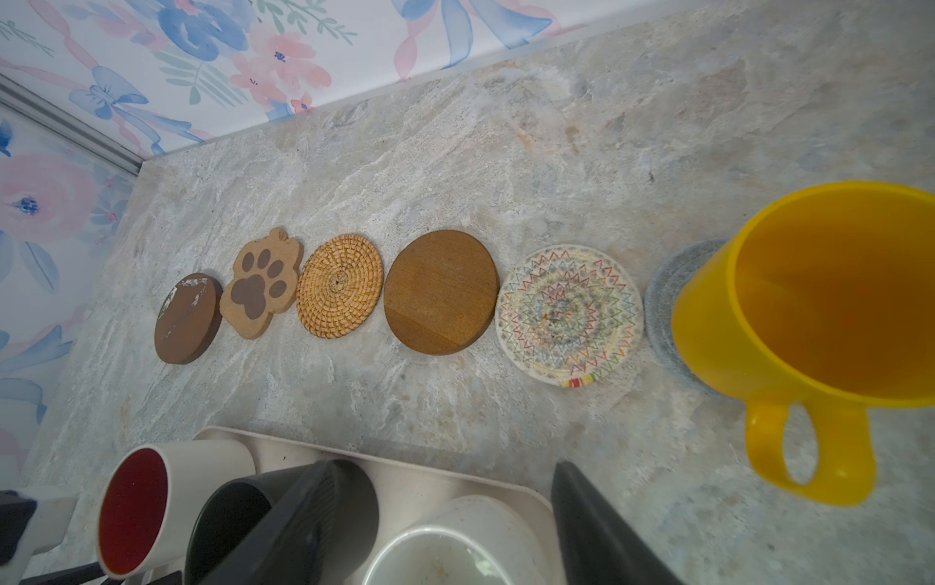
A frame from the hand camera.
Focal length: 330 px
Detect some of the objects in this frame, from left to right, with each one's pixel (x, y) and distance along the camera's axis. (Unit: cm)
1. white mug: [154, 499]; 28.5 cm
2. round wooden coaster: [189, 319]; 40.8 cm
3. black mug: [237, 506]; 21.9 cm
4. paw-shaped coaster: [264, 284]; 38.3 cm
5. woven rattan coaster: [340, 284]; 34.4 cm
6. beige tray: [406, 493]; 25.9 cm
7. round wooden coaster: [440, 291]; 29.0 cm
8. colorful patterned round coaster: [568, 316]; 25.0 cm
9. gray felt coaster: [667, 283]; 23.2 cm

